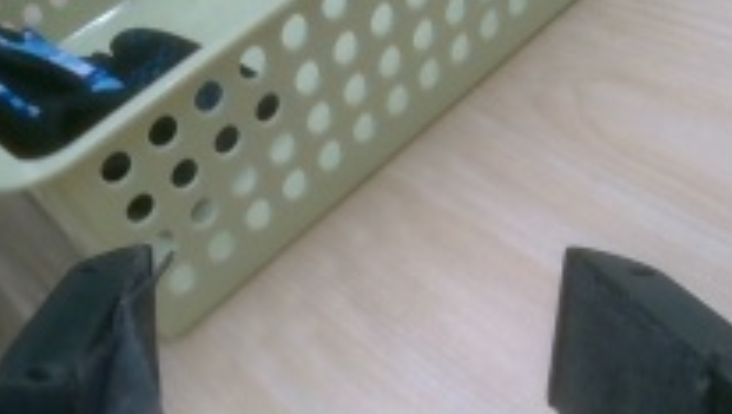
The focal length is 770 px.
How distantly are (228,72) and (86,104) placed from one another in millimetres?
90

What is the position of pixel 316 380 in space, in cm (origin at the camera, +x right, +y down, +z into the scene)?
(-1.4, 4.9, 21.4)

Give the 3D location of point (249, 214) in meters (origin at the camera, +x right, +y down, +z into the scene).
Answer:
(-0.035, 0.002, 0.225)

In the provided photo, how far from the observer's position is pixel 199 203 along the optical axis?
0.704 ft

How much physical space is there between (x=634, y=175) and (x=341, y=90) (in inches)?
3.63

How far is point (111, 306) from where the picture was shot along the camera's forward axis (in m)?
0.08

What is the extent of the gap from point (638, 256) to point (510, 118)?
69 millimetres

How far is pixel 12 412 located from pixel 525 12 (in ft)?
0.81

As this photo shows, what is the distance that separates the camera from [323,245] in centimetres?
24.6

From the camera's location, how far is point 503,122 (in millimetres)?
268

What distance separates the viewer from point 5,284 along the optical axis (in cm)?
26.4

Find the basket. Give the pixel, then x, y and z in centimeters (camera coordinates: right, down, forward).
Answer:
[387,51], at (0.6, -4.7, 23.7)

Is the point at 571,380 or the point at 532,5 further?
the point at 532,5

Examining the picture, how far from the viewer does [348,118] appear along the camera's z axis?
236mm

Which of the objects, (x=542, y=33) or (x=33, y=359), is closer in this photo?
(x=33, y=359)

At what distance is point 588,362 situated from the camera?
97 millimetres

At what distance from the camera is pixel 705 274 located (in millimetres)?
214

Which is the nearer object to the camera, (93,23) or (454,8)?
(454,8)
